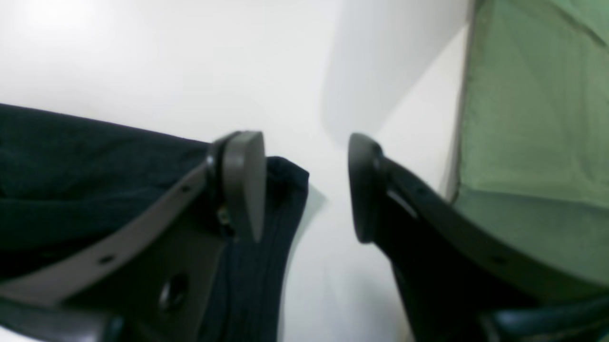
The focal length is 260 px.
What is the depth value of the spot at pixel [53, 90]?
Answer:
0.194 meters
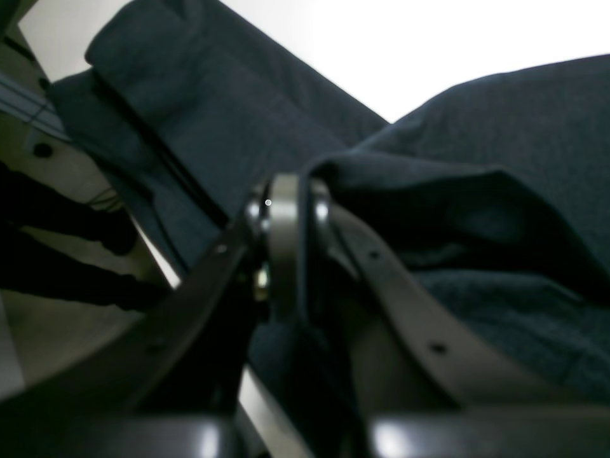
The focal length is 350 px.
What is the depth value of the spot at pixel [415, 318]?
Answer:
0.063 meters
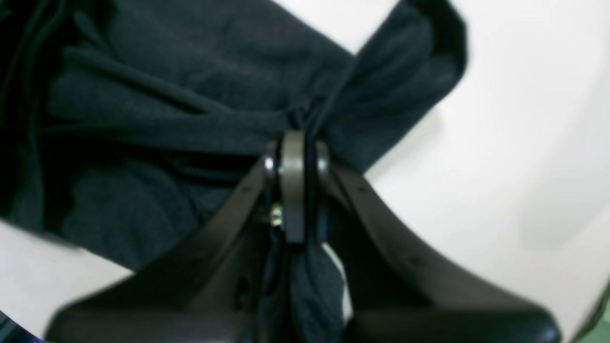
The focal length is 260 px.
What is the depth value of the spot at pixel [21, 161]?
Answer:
0.118 meters
